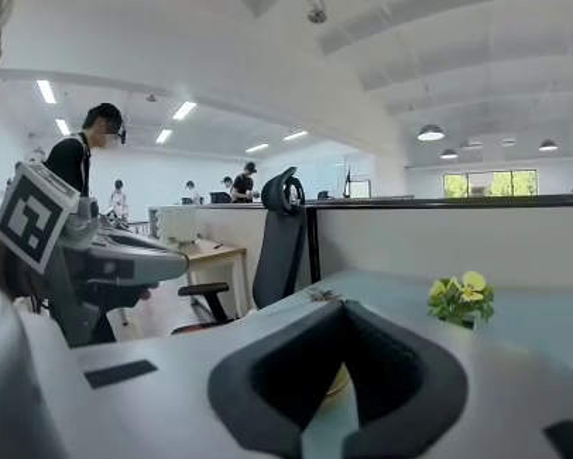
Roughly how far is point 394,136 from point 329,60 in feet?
8.598

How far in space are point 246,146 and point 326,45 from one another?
3.116 metres

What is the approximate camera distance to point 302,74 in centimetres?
298.5

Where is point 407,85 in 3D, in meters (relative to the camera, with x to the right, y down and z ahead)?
(2.272, -2.882, 3.157)

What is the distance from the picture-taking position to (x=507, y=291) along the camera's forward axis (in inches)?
14.47

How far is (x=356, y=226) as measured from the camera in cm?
76.0

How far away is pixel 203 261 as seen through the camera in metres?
1.201

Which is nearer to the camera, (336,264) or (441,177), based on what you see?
(336,264)

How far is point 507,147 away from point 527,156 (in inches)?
21.79

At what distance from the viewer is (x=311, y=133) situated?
11.645ft

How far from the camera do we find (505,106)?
243.4 cm

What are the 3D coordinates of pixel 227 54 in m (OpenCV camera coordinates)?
(-0.911, -2.218, 2.309)

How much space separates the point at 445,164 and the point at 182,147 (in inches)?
261.77

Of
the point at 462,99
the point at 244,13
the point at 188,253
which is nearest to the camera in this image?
the point at 188,253

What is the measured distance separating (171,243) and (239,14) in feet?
10.089

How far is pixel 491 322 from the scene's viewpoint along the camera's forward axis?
299mm

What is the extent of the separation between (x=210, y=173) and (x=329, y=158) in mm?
2992

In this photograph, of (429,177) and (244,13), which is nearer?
(244,13)

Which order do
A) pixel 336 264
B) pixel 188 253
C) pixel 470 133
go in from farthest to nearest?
pixel 470 133 > pixel 188 253 > pixel 336 264

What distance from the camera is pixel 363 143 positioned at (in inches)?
163.82

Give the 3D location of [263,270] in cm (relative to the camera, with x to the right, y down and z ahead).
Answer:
(-10.3, 17.7, 95.3)

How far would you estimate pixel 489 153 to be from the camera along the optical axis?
11.265 feet

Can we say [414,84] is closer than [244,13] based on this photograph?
No
